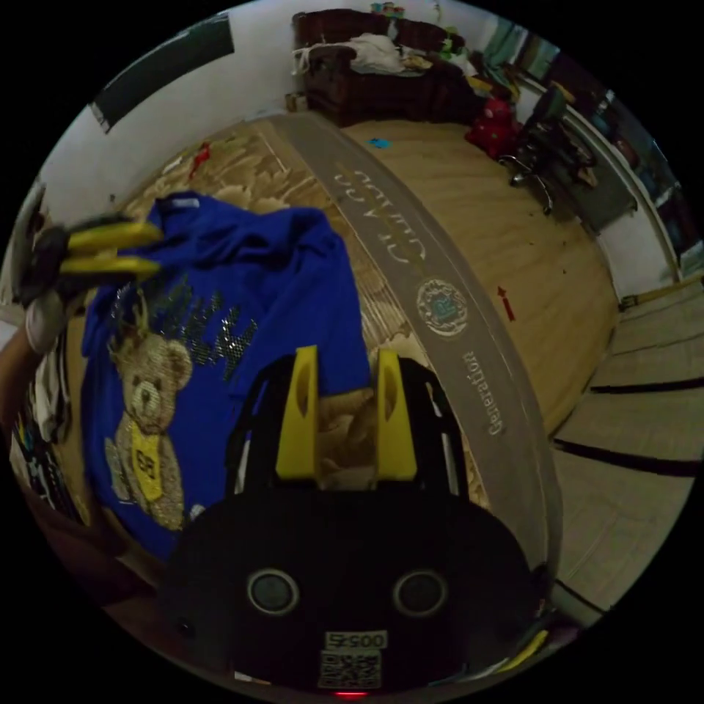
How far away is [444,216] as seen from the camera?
2.839 ft
